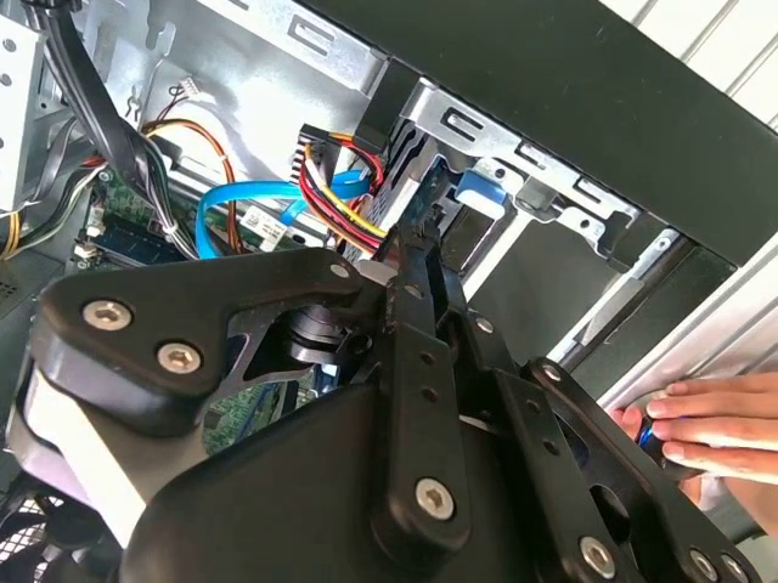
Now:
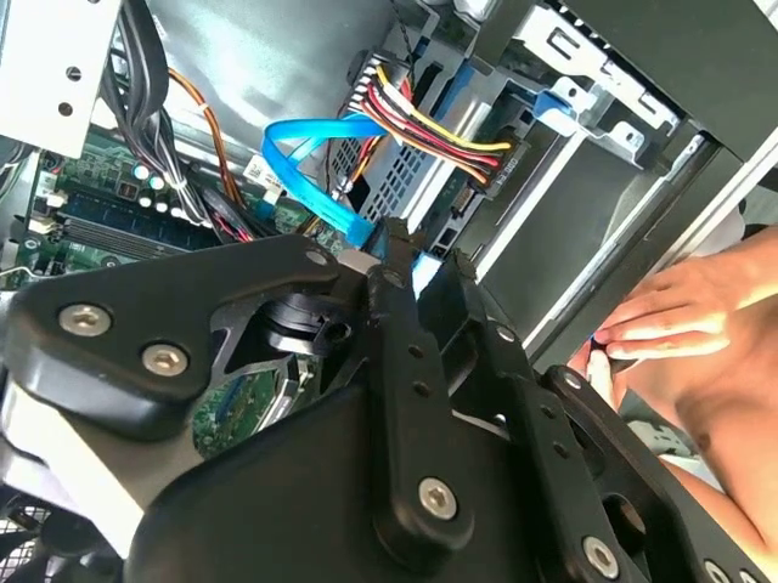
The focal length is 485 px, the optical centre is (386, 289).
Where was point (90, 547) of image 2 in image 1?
[87, 542]
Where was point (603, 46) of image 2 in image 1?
[511, 129]
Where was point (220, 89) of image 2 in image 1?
[246, 142]
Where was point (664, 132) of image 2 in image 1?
[621, 224]
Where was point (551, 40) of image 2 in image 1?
[446, 121]
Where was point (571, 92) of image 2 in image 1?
[499, 173]
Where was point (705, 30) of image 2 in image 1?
[644, 114]
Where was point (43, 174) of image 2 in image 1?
[92, 207]
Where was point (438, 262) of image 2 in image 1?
hidden
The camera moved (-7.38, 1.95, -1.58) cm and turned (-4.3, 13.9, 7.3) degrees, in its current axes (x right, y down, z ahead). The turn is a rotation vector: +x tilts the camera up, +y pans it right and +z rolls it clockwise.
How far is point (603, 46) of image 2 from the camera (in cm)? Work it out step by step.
Match in image 1: (511, 129)
Lens distortion: small
Corrected for the turn = (511, 129) rotated by (4.3, -13.9, -7.3) degrees = (369, 85)
Parallax in x = 369 − 603 = -234 px
Pixels from centre = 369 − 386 = -17 px
Depth = (focal length × move right − pixels from centre × move ahead) / parallax = (485 × (-7.38) − (-17) × (-1.58)) / (-234) = (-3579.3 − 26.86) / (-234) = -3606.16 / (-234) = 15.4 cm
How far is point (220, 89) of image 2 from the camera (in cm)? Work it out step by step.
Match in image 1: (246, 142)
Lens distortion: small
Corrected for the turn = (246, 142) rotated by (4.3, -13.9, -7.3) degrees = (76, 111)
Parallax in x = 76 − 220 = -144 px
Pixels from centre = 76 − 386 = -310 px
Depth = (focal length × move right − pixels from centre × move ahead) / parallax = (485 × (-7.38) − (-310) × (-1.58)) / (-144) = (-3579.3 − 489.8) / (-144) = -4069.1 / (-144) = 28.3 cm
